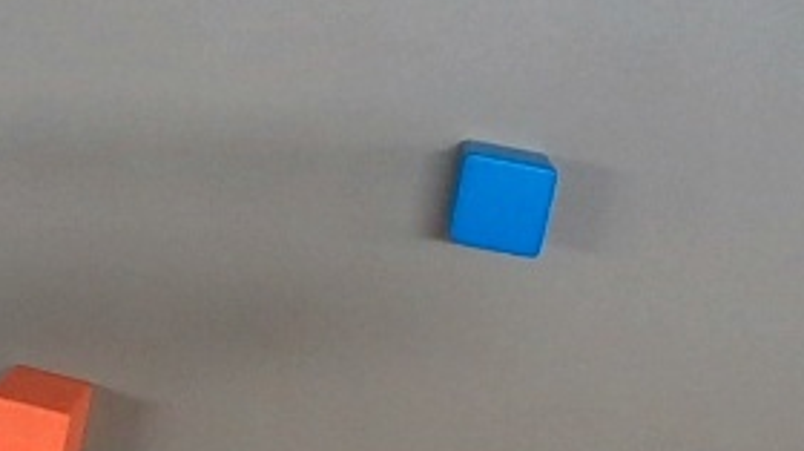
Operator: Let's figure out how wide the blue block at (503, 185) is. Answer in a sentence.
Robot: From the image, the width of the blue block at (503, 185) is estimated at 2.0 in.
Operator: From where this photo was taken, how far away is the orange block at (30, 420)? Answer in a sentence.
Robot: The depth of the orange block at (30, 420) is 24.1 in.
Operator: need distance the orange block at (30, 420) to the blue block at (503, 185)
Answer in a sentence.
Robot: The estimated distance from the blue block at (503, 185) to the orange block at (30, 420) is 11.5 in.
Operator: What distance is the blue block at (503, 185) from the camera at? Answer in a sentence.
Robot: From where the picture was taken, the blue block at (503, 185) is about 23.1 in away.
